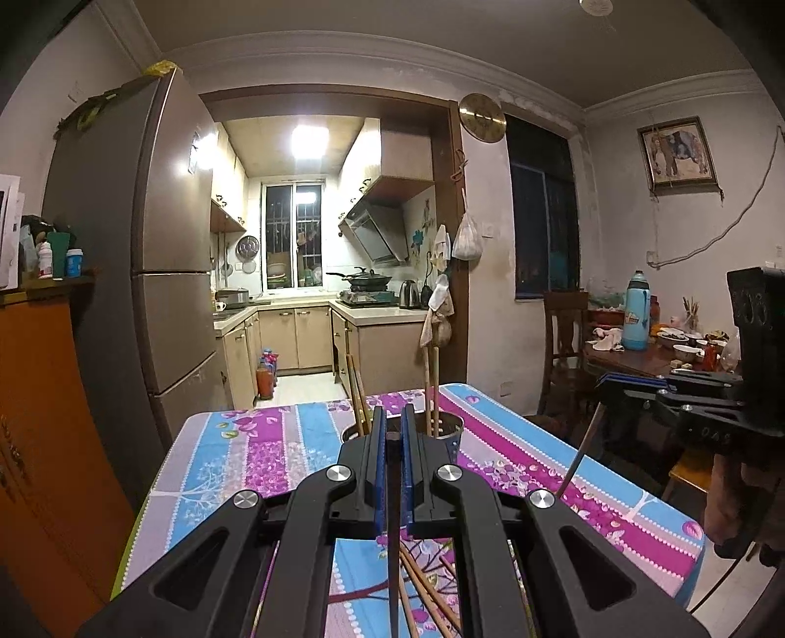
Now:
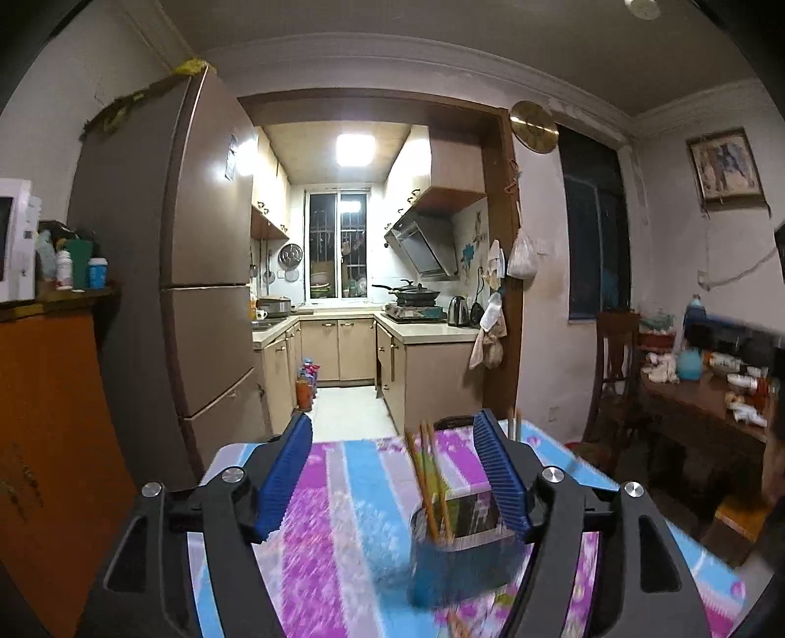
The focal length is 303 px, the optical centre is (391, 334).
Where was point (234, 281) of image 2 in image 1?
[196, 269]
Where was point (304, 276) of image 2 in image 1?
[261, 267]
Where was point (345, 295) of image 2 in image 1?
[301, 284]
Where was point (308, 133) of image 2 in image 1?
[266, 127]
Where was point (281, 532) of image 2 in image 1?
[243, 477]
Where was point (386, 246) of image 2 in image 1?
[340, 235]
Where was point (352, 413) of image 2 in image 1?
[311, 398]
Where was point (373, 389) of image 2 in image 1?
[331, 375]
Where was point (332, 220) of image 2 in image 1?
[288, 212]
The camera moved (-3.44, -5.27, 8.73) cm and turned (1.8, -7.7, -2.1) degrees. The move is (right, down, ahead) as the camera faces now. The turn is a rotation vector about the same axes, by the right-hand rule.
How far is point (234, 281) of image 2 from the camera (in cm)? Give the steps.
Same point in image 1: (196, 269)
Lens distortion: too large to triangulate
Depth: about 98.4 cm
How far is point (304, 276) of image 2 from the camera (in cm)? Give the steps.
Same point in image 1: (261, 267)
Lens distortion: too large to triangulate
Depth: about 339.4 cm
